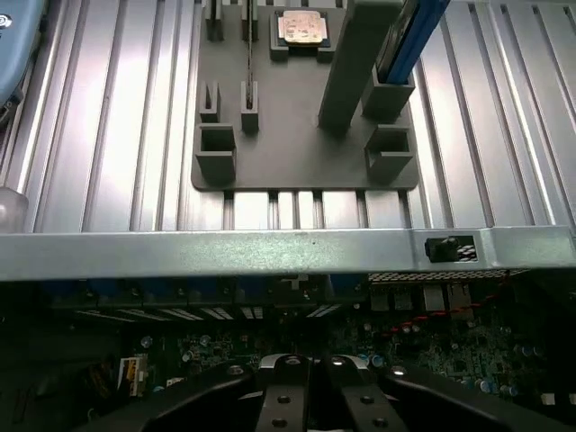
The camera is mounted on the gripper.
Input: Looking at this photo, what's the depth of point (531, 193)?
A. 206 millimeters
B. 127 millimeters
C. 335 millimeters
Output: C.
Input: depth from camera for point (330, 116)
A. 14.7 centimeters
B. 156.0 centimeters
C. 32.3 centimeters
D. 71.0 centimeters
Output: C.
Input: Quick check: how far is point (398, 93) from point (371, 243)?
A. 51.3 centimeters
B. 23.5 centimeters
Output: B.
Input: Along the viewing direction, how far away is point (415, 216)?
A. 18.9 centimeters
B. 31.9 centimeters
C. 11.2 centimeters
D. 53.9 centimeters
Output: B.
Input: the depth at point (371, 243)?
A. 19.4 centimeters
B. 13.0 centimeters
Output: B.
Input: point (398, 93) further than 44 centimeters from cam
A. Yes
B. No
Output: B.
